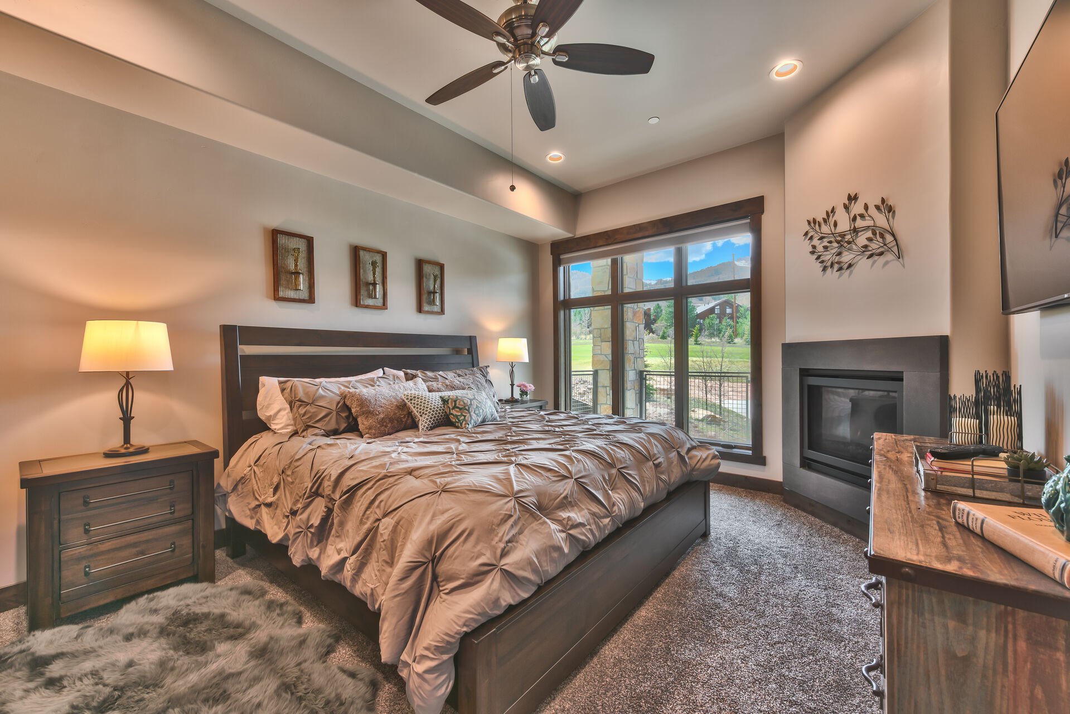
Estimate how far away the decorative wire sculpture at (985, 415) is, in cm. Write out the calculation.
Edge pixels: (1006, 370), (1006, 450)
Real span ≈ 29.7 cm
Apparent span = 450 − 370 = 80 px
Focal length ≈ 420 px
Distance from the camera = focal length × real span / apparent span = 420 × 29.7 / 80 = 155.9 cm
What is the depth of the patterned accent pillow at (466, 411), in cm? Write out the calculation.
Edge pixels: (444, 409), (496, 409)
Real span ≈ 34.9 cm
Apparent span = 496 − 444 = 52 px
Distance from the camera = focal length × real span / apparent span = 420 × 34.9 / 52 = 281.9 cm
